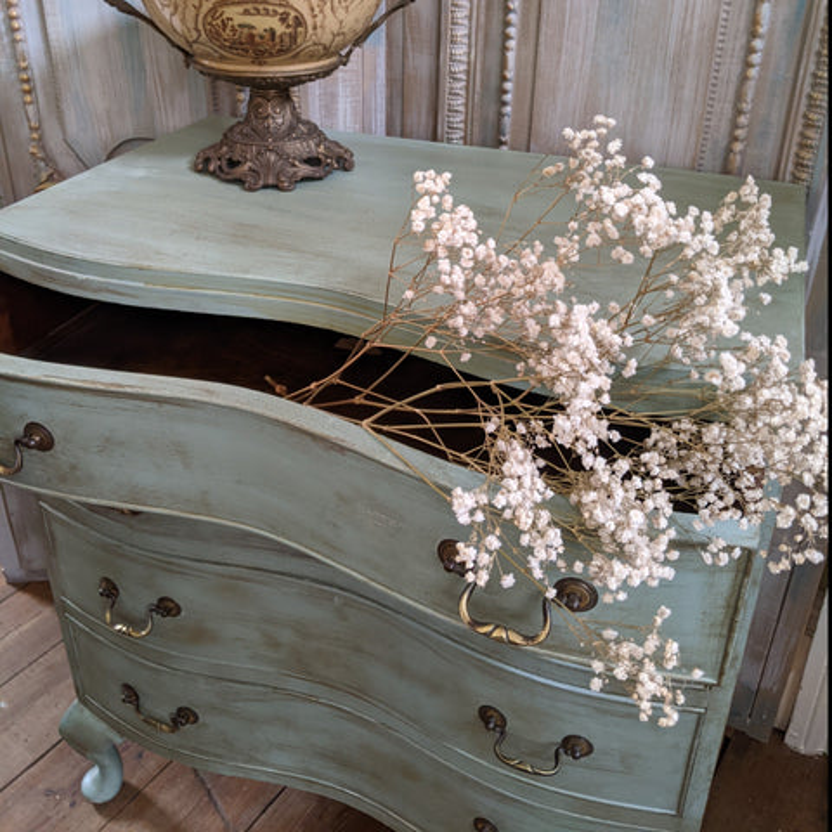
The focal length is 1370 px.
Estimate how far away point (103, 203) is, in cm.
137.1
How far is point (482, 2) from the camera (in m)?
1.508
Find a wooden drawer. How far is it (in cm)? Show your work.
Pixel: (364, 657)
Edge pixels: (52, 543), (682, 777)
Size in pixels = √((682 - 52)² + (777 - 543)²) = 672 px
True size ≈ 65.3 cm
Depth = focal length · true size / size in pixels = 1370 · 65.3 / 672 = 133.1 cm
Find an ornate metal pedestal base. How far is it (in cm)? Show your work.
Pixel: (273, 146)
Edge pixels: (198, 153), (351, 151)
Size in pixels = √((351 - 198)² + (153 - 151)²) = 153 px
True size ≈ 15.9 cm
Depth = focal length · true size / size in pixels = 1370 · 15.9 / 153 = 142.4 cm
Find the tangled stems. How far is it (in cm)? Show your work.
Pixel: (600, 387)
Edge pixels: (444, 174), (694, 673)
Size in pixels = √((694 - 444)² + (673 - 174)²) = 558 px
True size ≈ 44.6 cm
Depth = focal length · true size / size in pixels = 1370 · 44.6 / 558 = 109.5 cm
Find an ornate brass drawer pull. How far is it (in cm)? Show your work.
Pixel: (500, 631)
Edge pixels: (446, 571), (590, 609)
Size in pixels = √((590 - 446)² + (609 - 571)²) = 149 px
True size ≈ 11.9 cm
Depth = focal length · true size / size in pixels = 1370 · 11.9 / 149 = 109.4 cm
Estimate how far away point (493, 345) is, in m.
1.155
